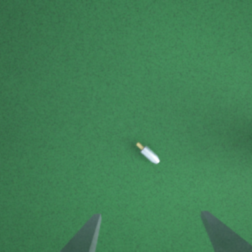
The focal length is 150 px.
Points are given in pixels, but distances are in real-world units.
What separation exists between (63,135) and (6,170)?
0.301ft

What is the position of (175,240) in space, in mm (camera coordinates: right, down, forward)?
(75, 171, 223)

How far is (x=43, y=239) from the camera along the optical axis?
0.23 meters

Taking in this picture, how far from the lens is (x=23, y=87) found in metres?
0.21

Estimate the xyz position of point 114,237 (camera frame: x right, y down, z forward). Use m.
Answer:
(-0.016, 0.164, 0.225)

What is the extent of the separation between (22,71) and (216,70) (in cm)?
26.1

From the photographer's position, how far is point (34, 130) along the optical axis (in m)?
0.22

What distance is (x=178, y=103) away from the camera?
208 mm

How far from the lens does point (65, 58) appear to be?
208 mm

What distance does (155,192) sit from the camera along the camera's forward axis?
218 millimetres

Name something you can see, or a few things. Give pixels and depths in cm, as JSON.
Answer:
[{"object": "plug", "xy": [148, 153], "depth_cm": 20.2}]

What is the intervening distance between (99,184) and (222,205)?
0.607ft

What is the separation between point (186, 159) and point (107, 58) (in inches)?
7.05

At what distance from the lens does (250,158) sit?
21.1 centimetres

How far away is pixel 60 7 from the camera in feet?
0.67
